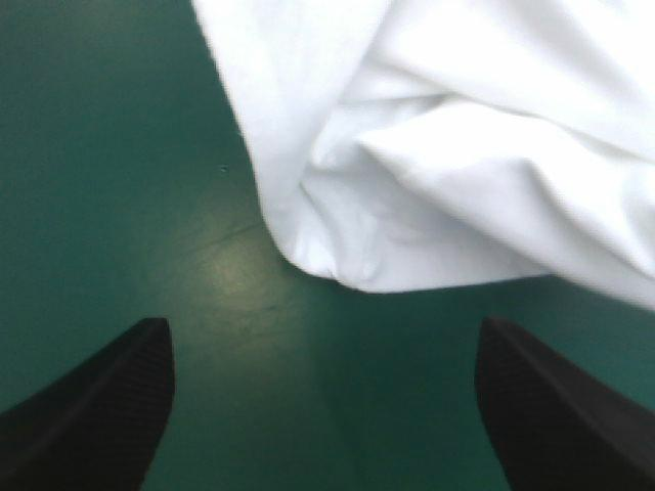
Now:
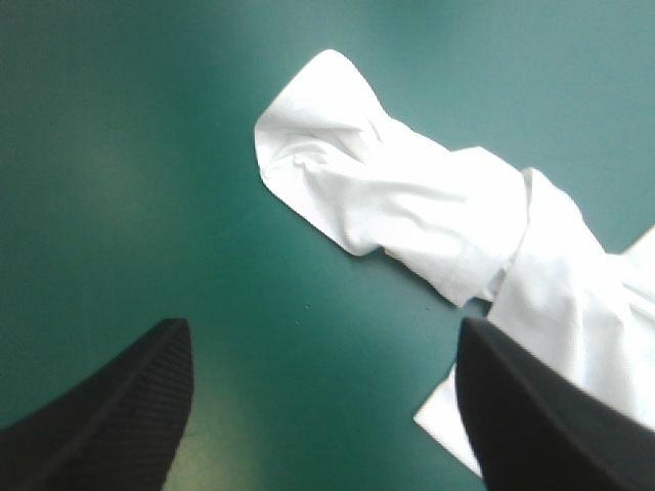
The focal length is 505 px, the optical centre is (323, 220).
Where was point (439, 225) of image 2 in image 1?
out of view
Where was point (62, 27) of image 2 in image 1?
out of view
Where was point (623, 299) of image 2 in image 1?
out of view
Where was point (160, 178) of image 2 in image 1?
out of view
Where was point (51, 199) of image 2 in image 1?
out of view
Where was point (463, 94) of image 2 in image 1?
out of view
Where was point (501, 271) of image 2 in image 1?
out of view
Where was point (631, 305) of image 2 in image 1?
out of view
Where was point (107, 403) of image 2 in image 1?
on the gripper
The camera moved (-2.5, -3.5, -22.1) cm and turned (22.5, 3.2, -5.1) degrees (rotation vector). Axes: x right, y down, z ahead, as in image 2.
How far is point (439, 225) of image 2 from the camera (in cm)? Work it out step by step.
Match in image 1: out of view, so can't triangulate
Depth ~ 37.1 cm
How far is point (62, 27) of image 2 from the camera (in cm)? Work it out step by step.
Match in image 1: out of view, so can't triangulate
Depth ~ 45.8 cm
